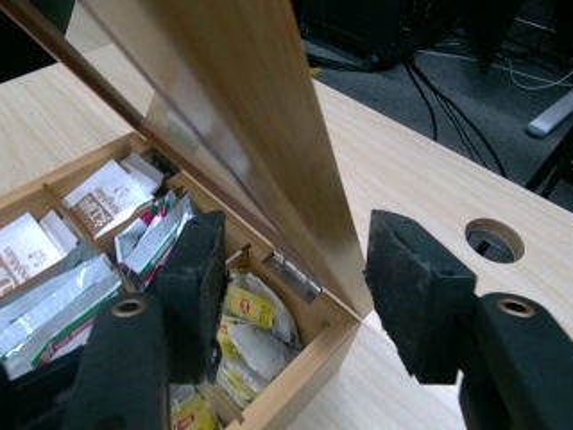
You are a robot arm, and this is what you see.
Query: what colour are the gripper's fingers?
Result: the gripper's fingers are black.
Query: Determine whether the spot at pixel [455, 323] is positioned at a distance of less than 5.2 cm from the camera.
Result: Nope.
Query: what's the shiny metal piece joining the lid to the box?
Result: a hinge
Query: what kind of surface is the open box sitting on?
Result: it's sitting on a light wood-look desk.
